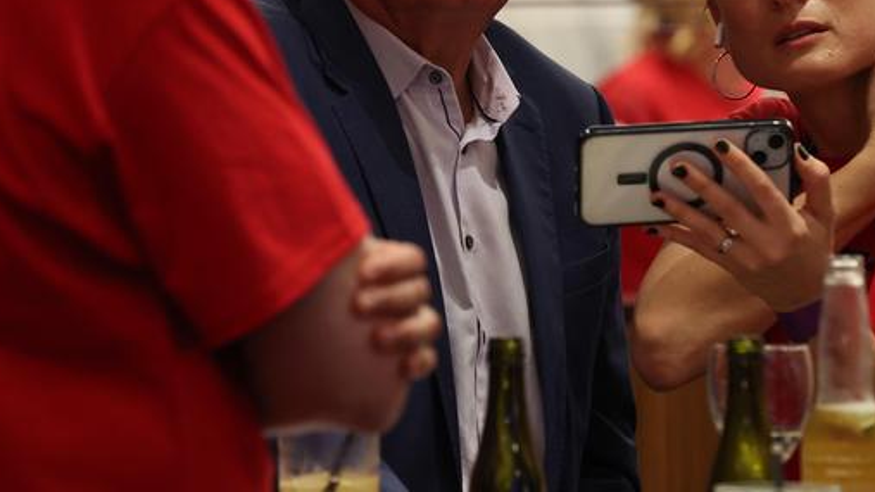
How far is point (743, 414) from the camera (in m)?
2.33
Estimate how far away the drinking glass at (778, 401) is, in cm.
232.7
